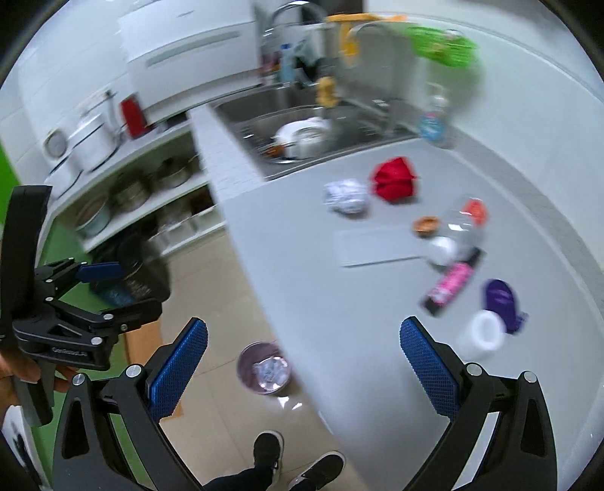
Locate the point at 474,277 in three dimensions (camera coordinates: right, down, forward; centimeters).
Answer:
(22.5, 2.7, 24.6)

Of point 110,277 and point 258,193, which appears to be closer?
point 110,277

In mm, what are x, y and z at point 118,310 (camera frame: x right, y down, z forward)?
(-124, 36, 116)

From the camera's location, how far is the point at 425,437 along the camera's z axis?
0.150 metres

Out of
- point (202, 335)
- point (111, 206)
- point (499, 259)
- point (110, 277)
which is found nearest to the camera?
point (202, 335)

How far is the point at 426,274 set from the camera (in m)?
0.256

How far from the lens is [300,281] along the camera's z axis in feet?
0.863

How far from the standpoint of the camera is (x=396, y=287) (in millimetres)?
249

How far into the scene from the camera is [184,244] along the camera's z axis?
1.324m

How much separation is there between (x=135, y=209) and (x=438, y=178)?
4.607 ft

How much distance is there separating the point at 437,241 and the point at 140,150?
112.7cm

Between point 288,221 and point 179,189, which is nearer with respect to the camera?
point 288,221

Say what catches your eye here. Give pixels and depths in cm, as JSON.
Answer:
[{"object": "grey countertop", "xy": [287, 234], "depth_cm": 30.6}, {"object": "bin", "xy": [264, 372], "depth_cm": 90.4}]

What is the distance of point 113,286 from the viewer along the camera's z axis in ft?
2.891

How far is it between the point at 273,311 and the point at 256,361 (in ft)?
2.619

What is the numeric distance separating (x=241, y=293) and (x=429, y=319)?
108.2 centimetres

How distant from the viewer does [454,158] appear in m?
0.416

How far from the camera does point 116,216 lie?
1043 mm
